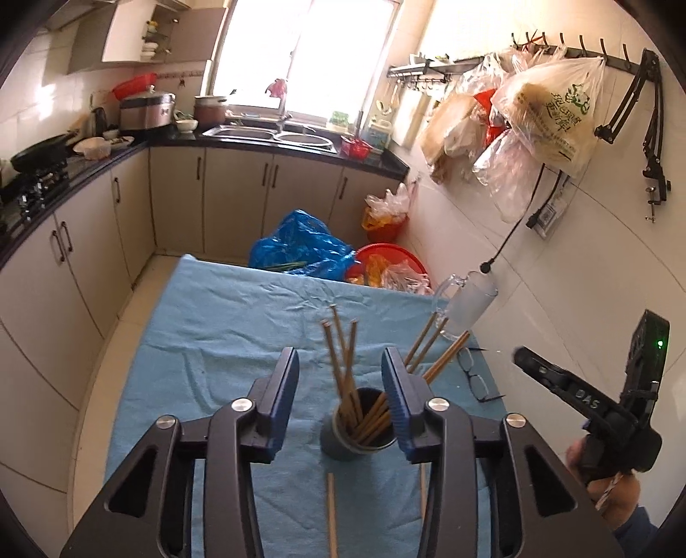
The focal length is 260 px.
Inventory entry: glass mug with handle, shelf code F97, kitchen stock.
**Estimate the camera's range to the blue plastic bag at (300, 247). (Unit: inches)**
around 34.7 inches

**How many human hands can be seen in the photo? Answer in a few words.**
Just one hand

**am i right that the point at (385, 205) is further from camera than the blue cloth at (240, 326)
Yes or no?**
yes

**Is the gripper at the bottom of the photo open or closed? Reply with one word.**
Open

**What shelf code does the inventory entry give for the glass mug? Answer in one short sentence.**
The shelf code for the glass mug is F97.

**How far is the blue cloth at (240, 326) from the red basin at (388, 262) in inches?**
around 27.7 inches

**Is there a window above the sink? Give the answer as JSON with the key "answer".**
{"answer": "yes"}

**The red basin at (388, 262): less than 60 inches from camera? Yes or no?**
yes

